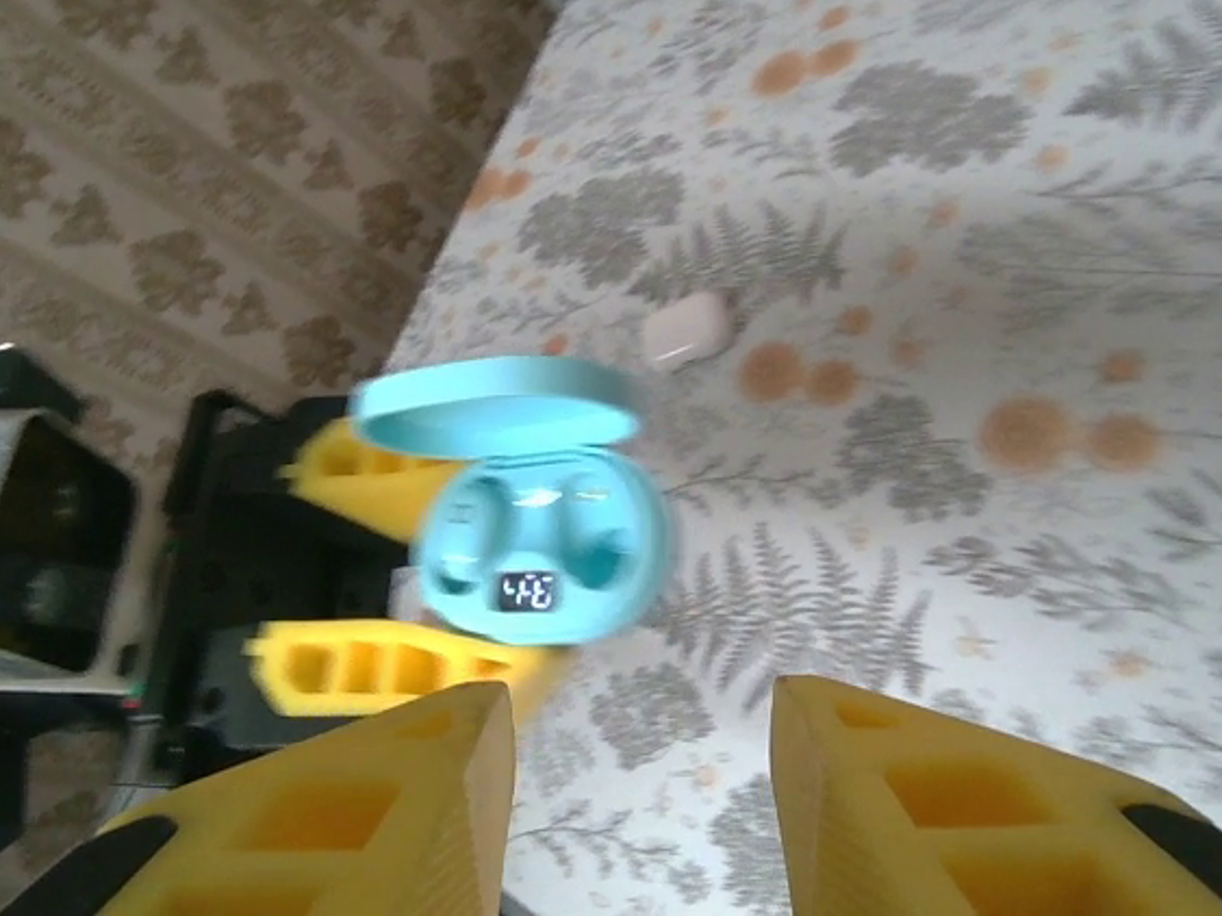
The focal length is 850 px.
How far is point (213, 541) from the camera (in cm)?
19.9
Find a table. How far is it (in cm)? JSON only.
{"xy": [1060, 265], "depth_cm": 43.3}
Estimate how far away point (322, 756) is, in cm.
7.3
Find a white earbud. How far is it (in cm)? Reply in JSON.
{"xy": [686, 331], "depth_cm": 52.5}
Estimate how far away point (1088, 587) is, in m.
0.365
